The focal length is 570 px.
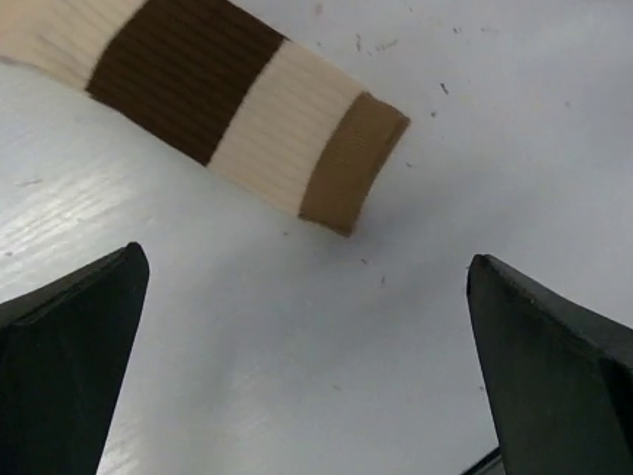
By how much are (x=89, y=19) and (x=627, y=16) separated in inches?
11.75

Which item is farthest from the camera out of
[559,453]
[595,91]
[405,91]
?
[595,91]

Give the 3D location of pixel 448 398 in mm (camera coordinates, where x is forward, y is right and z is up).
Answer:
(306, 70, -84)

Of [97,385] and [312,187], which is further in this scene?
[312,187]

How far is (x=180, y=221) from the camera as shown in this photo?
28.0cm

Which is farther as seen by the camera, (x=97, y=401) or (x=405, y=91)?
(x=405, y=91)

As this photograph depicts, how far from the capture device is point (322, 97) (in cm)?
28.6

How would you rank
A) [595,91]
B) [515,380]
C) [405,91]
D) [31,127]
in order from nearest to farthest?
[515,380], [31,127], [405,91], [595,91]

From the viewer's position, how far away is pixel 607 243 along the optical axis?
1.056 feet

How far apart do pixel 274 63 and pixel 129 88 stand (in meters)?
0.07

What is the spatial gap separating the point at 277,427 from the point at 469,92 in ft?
0.66

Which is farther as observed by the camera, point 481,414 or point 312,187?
point 481,414

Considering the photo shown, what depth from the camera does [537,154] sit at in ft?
1.03

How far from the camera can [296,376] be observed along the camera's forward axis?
0.955 ft

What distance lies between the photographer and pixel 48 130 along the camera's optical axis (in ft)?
0.88

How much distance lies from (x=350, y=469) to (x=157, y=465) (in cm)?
9.5

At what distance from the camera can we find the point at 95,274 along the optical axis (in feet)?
0.41

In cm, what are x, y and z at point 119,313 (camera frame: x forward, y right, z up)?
(13.4, -4.5, -1.7)

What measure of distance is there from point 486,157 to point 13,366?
0.27 meters

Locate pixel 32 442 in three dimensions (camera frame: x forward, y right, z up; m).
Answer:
(0.098, -0.047, -0.034)

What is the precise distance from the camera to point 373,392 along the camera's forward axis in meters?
0.30

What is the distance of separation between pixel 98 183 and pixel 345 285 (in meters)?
0.13

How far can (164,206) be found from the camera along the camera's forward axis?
0.913ft
